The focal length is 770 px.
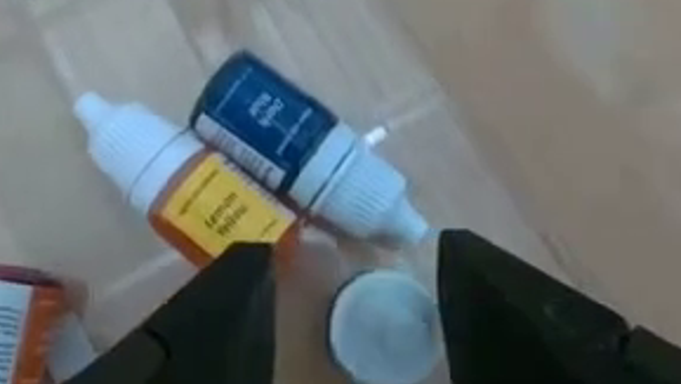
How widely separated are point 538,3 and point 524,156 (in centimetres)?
3.5

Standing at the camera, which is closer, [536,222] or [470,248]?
[470,248]

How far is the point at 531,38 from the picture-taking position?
0.549 ft

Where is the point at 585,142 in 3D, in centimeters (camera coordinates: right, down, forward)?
(5.1, -1.1, 16.5)

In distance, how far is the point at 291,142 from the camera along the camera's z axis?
0.139m

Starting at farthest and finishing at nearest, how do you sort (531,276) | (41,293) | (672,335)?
(672,335)
(41,293)
(531,276)

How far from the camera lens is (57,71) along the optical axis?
0.156m

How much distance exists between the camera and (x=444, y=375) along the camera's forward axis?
15.4 cm

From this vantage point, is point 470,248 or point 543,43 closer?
point 470,248

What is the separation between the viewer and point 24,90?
0.508 feet

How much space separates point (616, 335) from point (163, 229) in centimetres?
8.9

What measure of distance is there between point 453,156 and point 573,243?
3.0cm

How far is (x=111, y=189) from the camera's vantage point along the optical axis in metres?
0.153

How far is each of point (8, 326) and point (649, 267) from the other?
0.412ft

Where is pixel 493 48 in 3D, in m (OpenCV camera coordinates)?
(0.033, -0.031, 0.166)

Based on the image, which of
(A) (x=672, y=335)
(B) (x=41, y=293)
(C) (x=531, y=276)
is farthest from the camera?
(A) (x=672, y=335)

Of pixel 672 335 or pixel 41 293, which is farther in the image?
pixel 672 335

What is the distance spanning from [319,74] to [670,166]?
7.6 cm

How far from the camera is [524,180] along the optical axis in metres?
0.162

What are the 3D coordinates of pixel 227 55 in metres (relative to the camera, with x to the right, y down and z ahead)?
(-0.024, -0.029, 0.160)

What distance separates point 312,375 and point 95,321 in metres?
0.044

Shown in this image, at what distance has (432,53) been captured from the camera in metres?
0.165

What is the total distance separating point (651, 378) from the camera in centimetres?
6.8
